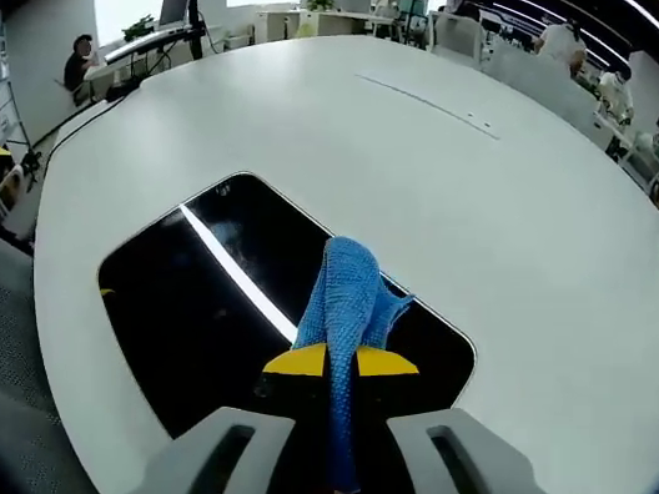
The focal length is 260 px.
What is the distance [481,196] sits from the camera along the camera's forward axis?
0.220 metres

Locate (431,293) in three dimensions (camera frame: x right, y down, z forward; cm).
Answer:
(6.4, 3.0, 15.6)

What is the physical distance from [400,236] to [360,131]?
151 mm

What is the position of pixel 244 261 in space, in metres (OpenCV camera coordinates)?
(-0.053, 0.009, 0.158)

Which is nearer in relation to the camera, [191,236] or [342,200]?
[191,236]

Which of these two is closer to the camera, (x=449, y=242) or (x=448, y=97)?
(x=449, y=242)

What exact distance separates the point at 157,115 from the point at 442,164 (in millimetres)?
399

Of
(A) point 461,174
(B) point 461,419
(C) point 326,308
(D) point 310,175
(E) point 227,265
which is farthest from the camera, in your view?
(A) point 461,174

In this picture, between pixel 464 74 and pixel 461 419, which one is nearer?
pixel 461 419

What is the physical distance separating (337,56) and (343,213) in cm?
55.7

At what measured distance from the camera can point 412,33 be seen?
8.886 feet

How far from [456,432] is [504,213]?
223mm

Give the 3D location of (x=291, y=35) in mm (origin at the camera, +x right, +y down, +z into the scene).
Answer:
(-632, -3510, 3310)

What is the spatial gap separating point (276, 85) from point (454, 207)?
0.338 metres

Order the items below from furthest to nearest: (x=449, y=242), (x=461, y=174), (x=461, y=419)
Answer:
(x=461, y=174) → (x=449, y=242) → (x=461, y=419)

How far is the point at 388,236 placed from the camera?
0.182m

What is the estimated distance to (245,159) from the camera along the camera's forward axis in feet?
0.751

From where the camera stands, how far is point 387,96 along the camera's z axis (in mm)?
358

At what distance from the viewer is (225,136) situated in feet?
0.836

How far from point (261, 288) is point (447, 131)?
30.5cm

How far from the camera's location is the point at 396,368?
84mm

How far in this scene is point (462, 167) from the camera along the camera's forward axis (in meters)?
0.247

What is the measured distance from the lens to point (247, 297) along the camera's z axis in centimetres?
14.3
